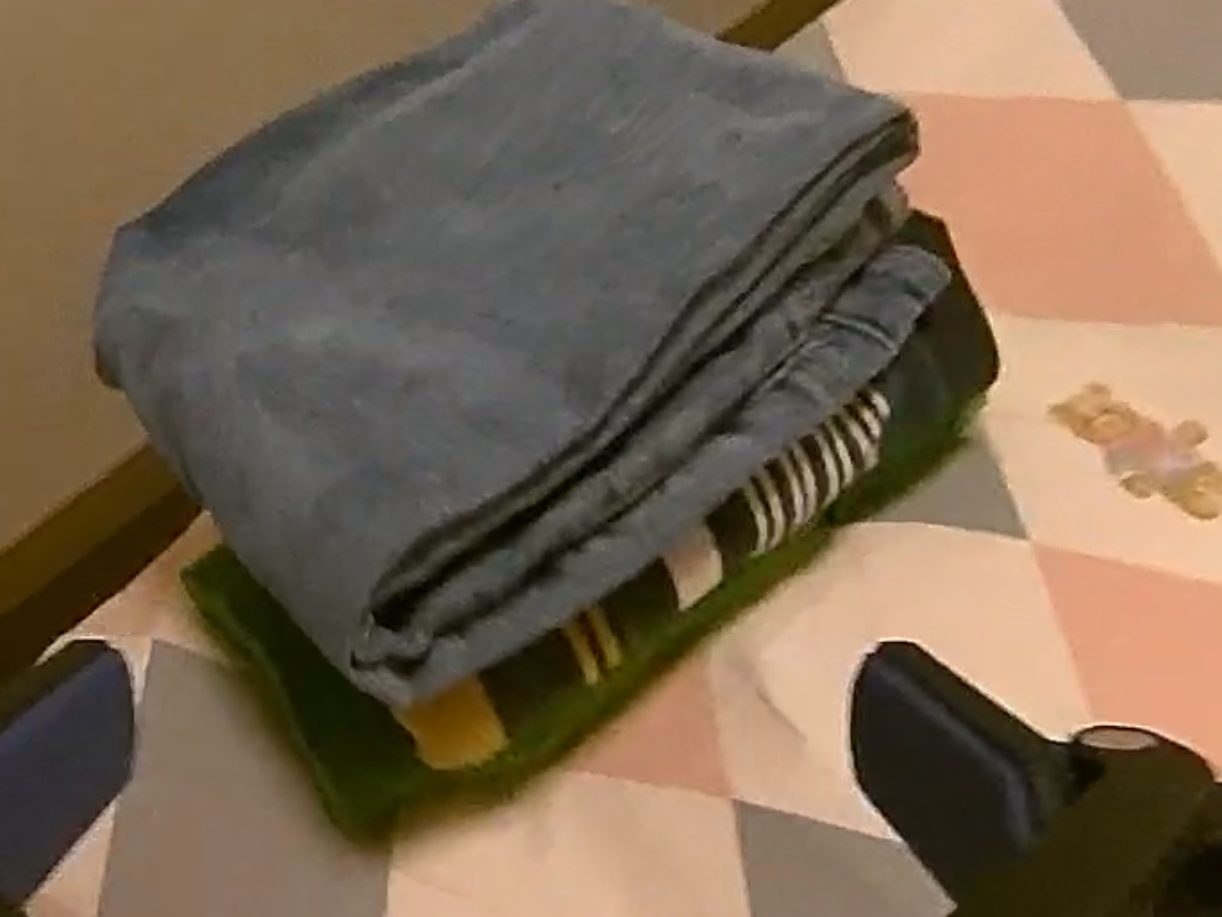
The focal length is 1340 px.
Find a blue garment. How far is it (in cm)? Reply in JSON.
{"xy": [468, 331], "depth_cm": 43.0}
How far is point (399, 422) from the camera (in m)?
0.402
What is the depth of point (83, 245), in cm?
144.2
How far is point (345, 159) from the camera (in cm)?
52.2
